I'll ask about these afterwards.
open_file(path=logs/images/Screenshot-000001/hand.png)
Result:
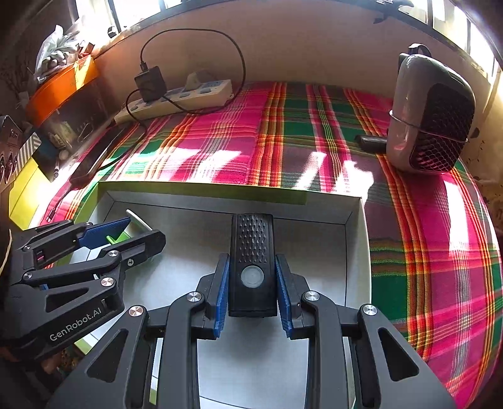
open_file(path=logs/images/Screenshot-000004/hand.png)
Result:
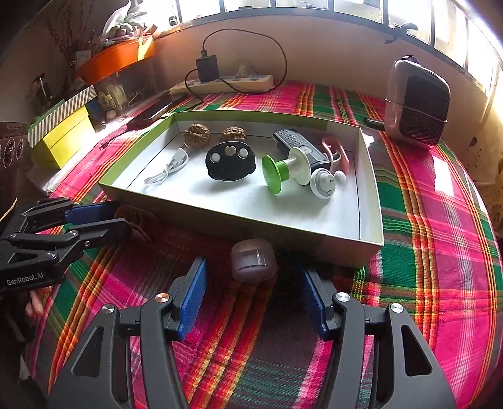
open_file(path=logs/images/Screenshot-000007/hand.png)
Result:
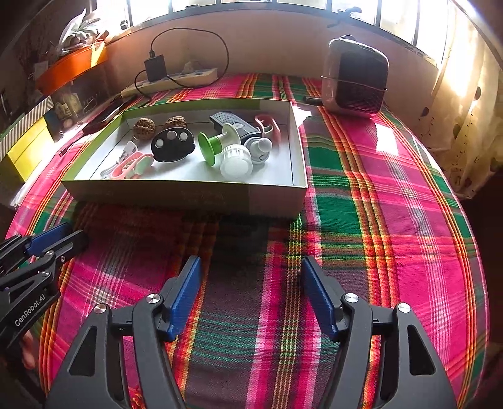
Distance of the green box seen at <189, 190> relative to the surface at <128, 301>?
about 91 millimetres

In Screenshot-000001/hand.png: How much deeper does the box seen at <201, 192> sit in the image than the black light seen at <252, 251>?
about 27 millimetres

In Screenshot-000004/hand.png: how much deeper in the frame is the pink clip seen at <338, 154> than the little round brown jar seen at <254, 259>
about 71 millimetres

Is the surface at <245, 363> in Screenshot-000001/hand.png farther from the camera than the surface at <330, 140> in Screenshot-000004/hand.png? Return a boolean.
false

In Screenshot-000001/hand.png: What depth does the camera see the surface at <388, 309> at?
about 98 millimetres

